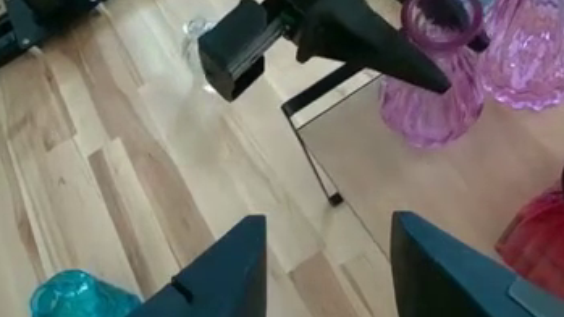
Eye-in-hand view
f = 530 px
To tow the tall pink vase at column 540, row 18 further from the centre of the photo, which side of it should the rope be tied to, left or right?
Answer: right
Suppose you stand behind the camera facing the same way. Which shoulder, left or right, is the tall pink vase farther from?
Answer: left
